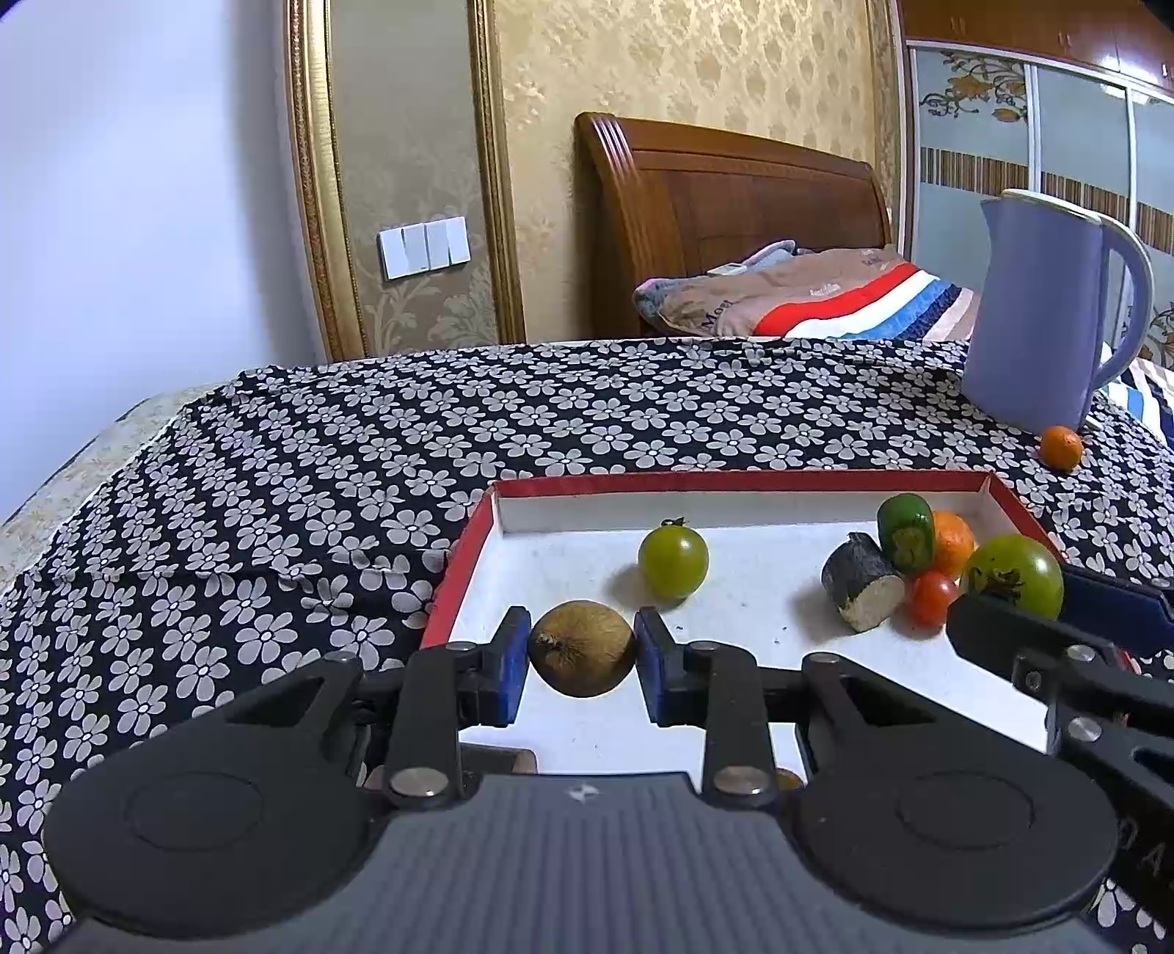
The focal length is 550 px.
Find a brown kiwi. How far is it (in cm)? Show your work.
Position in the image: (580, 647)
Edges: (542, 617), (622, 679)
Size in pixels = sqrt((622 - 542)^2 + (679 - 617)^2) = 101 px
Physical size ≈ 2.7 cm
Distance from the camera = focal length * physical size / size in pixels = 550 * 2.7 / 101 = 14.7 cm
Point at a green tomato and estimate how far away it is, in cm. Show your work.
Position in the image: (674, 555)
Edges: (653, 529), (694, 590)
Size in pixels = sqrt((694 - 653)^2 + (590 - 529)^2) = 73 px
Physical size ≈ 3.5 cm
Distance from the camera = focal length * physical size / size in pixels = 550 * 3.5 / 73 = 26.4 cm
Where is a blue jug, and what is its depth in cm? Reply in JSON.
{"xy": [1033, 372], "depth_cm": 38.3}
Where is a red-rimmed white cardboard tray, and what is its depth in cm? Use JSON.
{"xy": [540, 544], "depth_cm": 30.2}
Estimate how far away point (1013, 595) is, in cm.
10.8
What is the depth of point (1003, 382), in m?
0.413
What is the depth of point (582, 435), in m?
0.419
